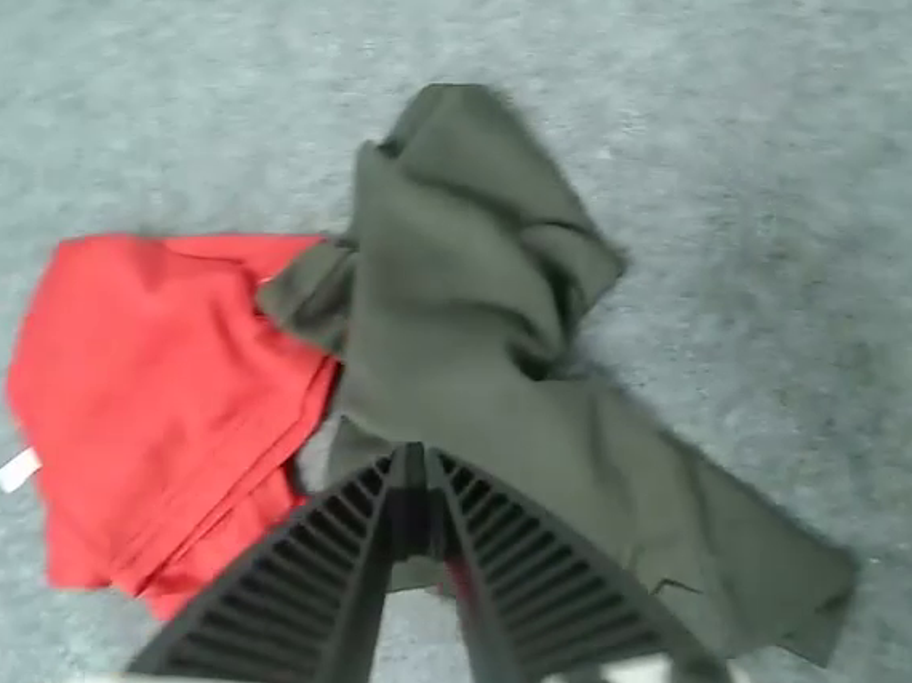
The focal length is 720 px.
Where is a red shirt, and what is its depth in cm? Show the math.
Position in the image: (149, 370)
Opposite edges: (18, 426), (315, 428)
Span in the image = sqrt((315 - 18)**2 + (428 - 426)**2) = 297 px
True span ~ 13.9 cm
Distance from the camera = focal length * true span / span in the image = 720 * 13.9 / 297 = 33.7 cm
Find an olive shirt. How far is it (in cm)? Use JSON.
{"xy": [487, 323], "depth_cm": 27.9}
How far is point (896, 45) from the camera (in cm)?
32.1
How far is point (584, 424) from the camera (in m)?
0.276
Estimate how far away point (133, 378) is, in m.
0.330
